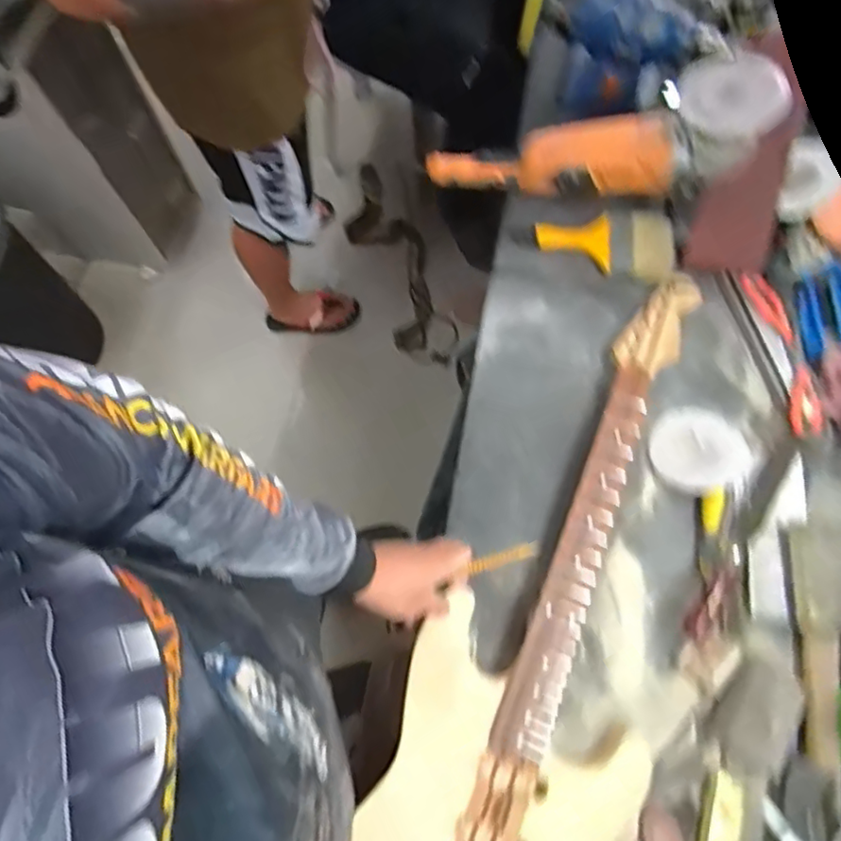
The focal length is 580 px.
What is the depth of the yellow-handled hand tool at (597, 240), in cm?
82.4
